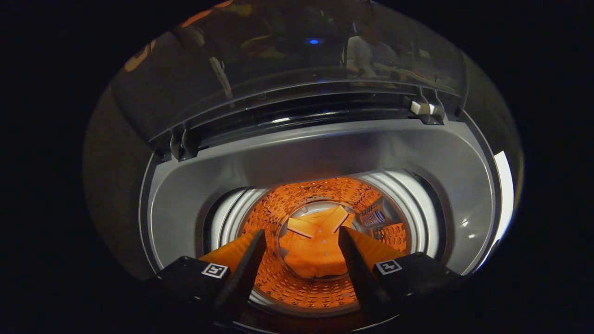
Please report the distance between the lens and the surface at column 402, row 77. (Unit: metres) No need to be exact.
Around 0.07 m.
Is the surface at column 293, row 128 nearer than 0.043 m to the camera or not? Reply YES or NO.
NO
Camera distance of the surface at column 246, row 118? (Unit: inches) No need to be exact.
I'd say 4 in.
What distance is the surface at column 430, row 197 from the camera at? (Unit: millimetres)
Somewhere near 123 mm.
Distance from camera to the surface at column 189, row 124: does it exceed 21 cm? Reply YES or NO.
NO
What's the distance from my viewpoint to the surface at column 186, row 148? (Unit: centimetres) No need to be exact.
It's about 10 cm away.
